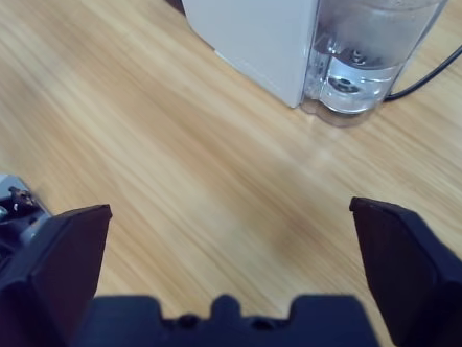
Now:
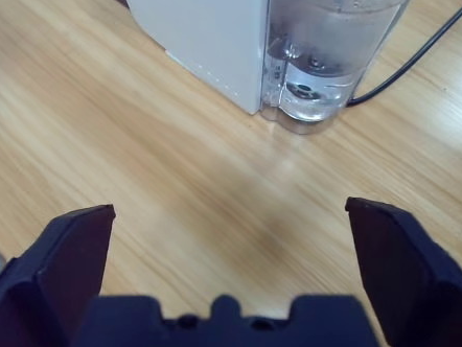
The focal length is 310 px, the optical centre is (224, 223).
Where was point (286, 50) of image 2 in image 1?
[330, 47]
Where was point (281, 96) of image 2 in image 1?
[322, 90]
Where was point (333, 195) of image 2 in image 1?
[368, 183]
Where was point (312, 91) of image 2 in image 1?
[351, 84]
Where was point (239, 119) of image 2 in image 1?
[281, 112]
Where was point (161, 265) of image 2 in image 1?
[204, 242]
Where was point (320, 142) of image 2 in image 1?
[357, 134]
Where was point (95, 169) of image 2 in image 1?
[148, 155]
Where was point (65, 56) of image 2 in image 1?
[124, 55]
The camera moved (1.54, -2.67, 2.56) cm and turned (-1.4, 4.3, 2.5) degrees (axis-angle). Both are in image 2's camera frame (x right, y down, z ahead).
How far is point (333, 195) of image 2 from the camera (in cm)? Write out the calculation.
Same point in image 1: (368, 183)
Lens distortion: small
Without the rotation = (368, 183) rotated by (1.4, -4.3, -2.5) degrees = (339, 171)
Shift in y = 171 - 195 = -24 px
Pixels from centre = 171 - 223 = -52 px
Depth = (focal length × move down - pixels from centre × move ahead) / shift = (310 × (-2.67) - (-52) × 2.56) / (-24) = (-827.7 - (-133.12)) / (-24) = -694.58 / (-24) = 28.9 cm
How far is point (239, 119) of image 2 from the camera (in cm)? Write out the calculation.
Same point in image 1: (281, 112)
Lens distortion: small
Without the rotation = (281, 112) rotated by (1.4, -4.3, -2.5) degrees = (253, 103)
Shift in y = 103 - 119 = -16 px
Pixels from centre = 103 - 223 = -120 px
Depth = (focal length × move down - pixels from centre × move ahead) / shift = (310 × (-2.67) - (-120) × 2.56) / (-16) = (-827.7 - (-307.2)) / (-16) = -520.5 / (-16) = 32.5 cm
